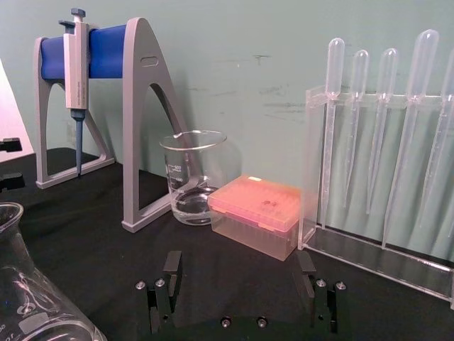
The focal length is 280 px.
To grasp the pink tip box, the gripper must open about 11.7 centimeters.
